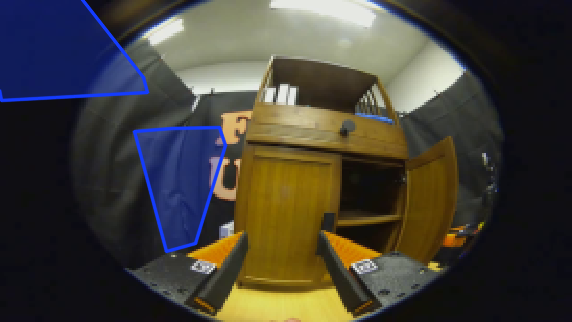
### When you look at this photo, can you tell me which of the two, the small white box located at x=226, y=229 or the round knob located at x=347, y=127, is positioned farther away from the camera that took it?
small white box

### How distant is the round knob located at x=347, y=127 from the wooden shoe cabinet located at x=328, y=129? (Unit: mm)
58

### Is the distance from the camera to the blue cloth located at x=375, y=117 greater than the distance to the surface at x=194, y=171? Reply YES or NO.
NO

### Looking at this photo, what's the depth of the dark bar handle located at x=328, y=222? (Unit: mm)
306

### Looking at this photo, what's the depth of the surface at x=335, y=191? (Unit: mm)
364

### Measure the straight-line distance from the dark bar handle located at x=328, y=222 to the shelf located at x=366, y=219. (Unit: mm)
181

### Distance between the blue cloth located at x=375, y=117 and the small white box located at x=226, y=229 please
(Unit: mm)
777

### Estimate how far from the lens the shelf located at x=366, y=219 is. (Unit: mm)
379

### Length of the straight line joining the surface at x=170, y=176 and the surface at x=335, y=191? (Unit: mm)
965

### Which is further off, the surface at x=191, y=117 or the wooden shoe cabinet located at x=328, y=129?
surface at x=191, y=117

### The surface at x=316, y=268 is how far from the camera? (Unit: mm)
312

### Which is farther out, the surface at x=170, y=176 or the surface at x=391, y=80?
surface at x=391, y=80

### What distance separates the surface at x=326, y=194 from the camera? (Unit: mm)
362

